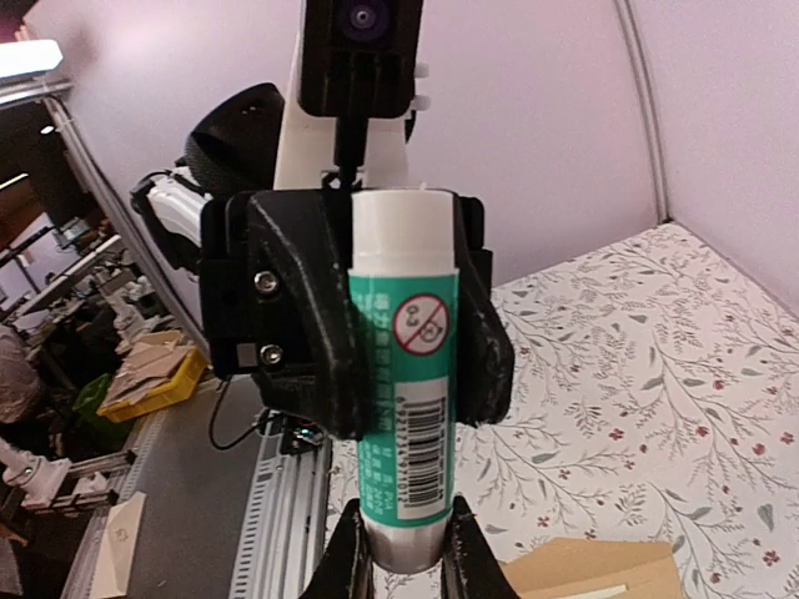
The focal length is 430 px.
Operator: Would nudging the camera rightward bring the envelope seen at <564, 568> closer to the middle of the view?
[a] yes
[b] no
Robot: a
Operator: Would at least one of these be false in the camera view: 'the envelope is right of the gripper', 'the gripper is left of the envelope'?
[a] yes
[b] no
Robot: b
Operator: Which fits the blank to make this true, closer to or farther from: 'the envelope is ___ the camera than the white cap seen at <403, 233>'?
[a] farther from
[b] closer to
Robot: a
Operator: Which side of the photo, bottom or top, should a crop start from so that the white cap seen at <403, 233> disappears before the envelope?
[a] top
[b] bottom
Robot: a
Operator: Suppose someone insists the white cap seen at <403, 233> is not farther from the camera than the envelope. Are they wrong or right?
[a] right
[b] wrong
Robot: a
